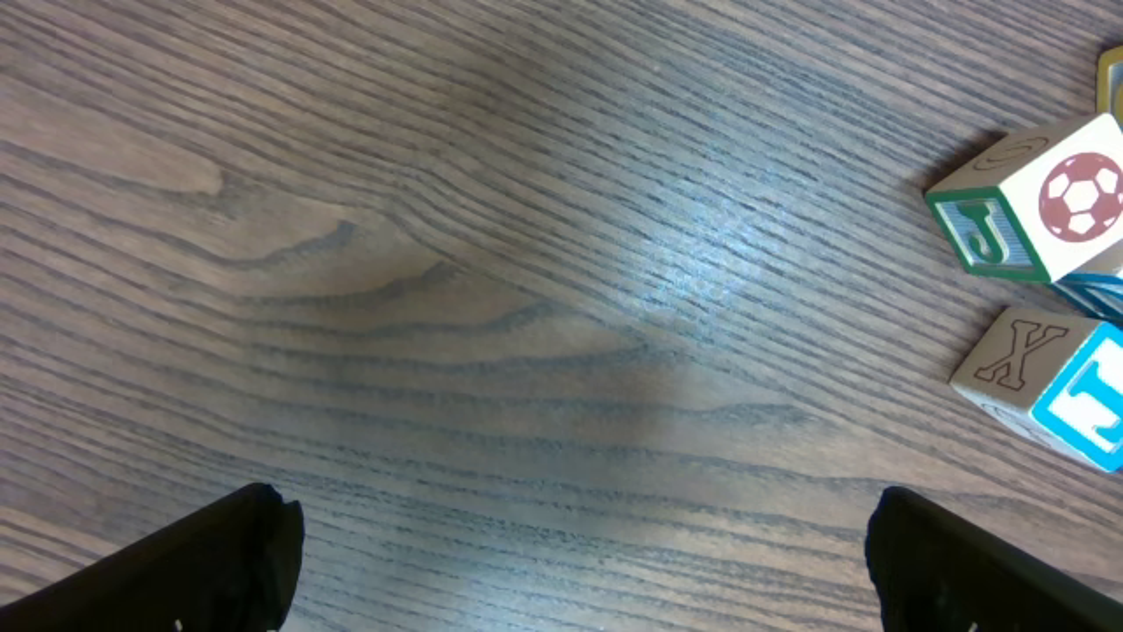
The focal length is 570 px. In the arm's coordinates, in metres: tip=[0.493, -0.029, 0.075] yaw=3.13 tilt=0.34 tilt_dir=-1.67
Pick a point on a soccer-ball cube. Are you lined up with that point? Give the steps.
Soccer-ball cube: at (1027, 208)
Where the gripper would land: (551, 397)
Gap right in the picture: about 0.115 m
Gap up in the picture: about 0.056 m
Picture right, in the arm's axes = (cos(yaw), sin(yaw)) = (cos(3.13), sin(3.13)) = (-1.000, 0.012)
Picture up, in the arm's axes = (-sin(yaw), cos(yaw)) = (-0.012, -1.000)
Move = gap right * picture right + gap up * picture up = 0.115 * (-1.000, 0.012) + 0.056 * (-0.012, -1.000) = (-0.116, -0.055) m
Goal = tip + move = (0.493, -0.029) + (-0.116, -0.055) = (0.377, -0.084) m
Distance to move = sqrt((-0.116)^2 + (-0.055)^2) = 0.128 m
Lined up (within 0.02 m)? 0.128 >= 0.02, so no
